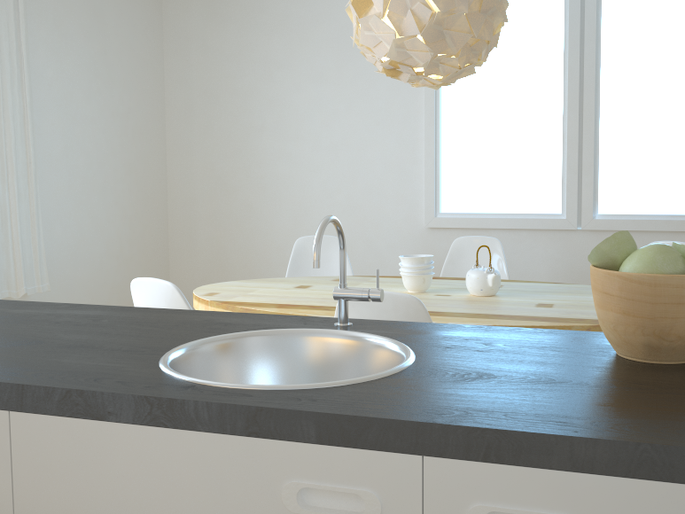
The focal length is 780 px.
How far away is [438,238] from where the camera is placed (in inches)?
195

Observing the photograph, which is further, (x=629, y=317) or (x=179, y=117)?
(x=179, y=117)

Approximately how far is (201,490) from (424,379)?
34cm

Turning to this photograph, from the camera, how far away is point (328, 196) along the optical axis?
5.18m

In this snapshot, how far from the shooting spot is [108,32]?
4.89 metres

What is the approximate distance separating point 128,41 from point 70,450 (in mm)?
4447

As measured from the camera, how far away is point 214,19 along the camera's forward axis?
17.5 feet

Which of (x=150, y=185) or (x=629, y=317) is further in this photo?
(x=150, y=185)

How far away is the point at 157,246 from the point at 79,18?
1610mm

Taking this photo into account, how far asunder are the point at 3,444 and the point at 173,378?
0.85 feet

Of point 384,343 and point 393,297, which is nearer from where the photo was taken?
point 384,343

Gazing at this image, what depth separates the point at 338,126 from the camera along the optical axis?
5.11 metres

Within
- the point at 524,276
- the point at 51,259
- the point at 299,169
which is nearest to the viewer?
the point at 51,259

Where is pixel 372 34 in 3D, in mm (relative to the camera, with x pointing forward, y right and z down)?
(2982, 116, -854)

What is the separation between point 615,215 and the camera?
15.0ft

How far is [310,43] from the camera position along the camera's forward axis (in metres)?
5.11

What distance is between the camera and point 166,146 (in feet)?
18.2

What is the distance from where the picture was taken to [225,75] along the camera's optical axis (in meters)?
5.34

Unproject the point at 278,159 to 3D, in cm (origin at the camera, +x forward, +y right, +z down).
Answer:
(527, -43, -65)

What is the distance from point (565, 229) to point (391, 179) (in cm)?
113

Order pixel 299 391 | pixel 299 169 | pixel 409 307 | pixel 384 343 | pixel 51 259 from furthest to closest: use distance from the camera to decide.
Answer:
pixel 299 169
pixel 51 259
pixel 409 307
pixel 384 343
pixel 299 391

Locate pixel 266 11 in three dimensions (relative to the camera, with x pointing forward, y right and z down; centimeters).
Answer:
(519, -51, -164)

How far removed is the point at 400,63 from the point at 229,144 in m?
2.59
